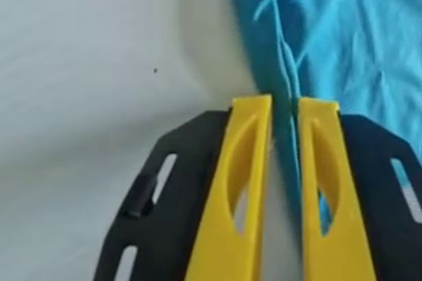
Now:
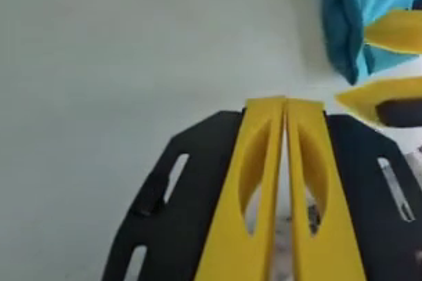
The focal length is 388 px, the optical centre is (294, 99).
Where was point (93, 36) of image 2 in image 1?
[87, 258]
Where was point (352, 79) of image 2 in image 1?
hidden
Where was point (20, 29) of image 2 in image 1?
out of view
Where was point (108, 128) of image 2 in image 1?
out of view
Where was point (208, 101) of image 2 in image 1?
hidden
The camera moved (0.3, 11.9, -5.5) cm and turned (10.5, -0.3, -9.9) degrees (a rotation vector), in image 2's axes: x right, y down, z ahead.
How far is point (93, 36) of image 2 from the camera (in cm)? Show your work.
Match in image 1: (87, 258)
Lens distortion: too large to triangulate
Estimated depth ≈ 19.9 cm
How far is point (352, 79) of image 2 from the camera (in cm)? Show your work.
Match in image 1: hidden, so can't triangulate
Estimated depth ≈ 31.2 cm
